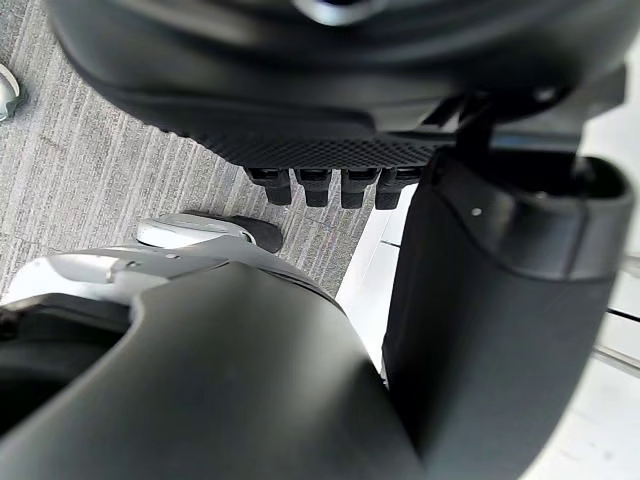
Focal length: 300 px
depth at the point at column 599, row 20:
3.9 centimetres
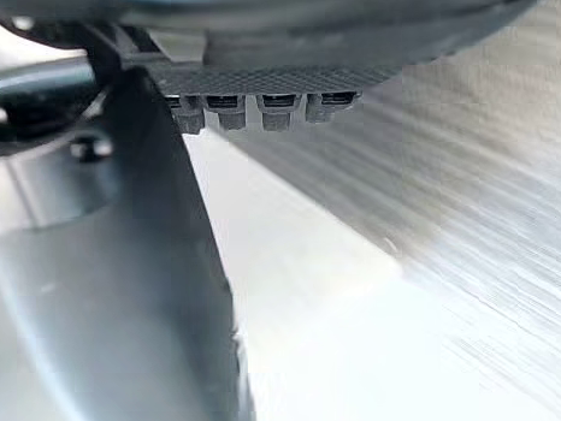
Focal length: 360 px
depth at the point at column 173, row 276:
5.9 centimetres
